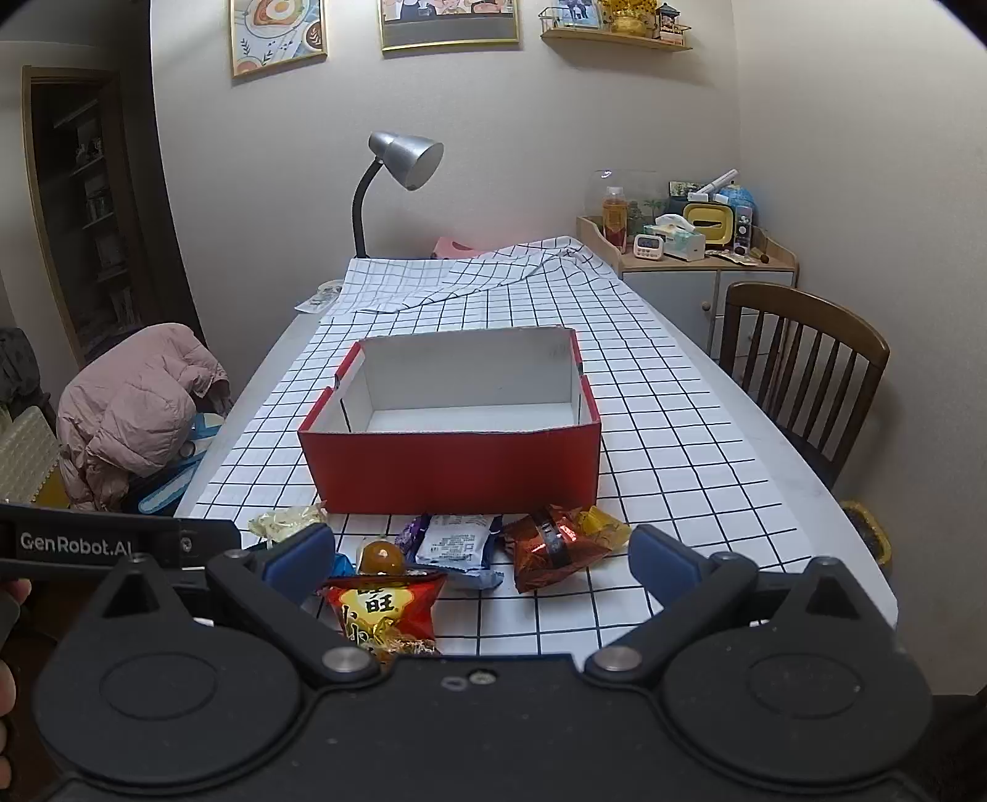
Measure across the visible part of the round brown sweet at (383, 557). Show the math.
Physical size ≈ 3.9 cm
Edge pixels: (360, 557), (405, 558)
Size in pixels = sqrt((405 - 360)^2 + (558 - 557)^2) = 45 px
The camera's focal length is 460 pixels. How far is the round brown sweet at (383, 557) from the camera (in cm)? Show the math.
Depth = focal length * physical size / size in pixels = 460 * 3.9 / 45 = 39.9 cm
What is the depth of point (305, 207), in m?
1.18
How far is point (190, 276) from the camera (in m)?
1.23
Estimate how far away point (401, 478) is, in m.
0.43
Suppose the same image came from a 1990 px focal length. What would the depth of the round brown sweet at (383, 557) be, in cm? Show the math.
Depth = focal length * physical size / size in pixels = 1990 * 3.9 / 45 = 172.5 cm
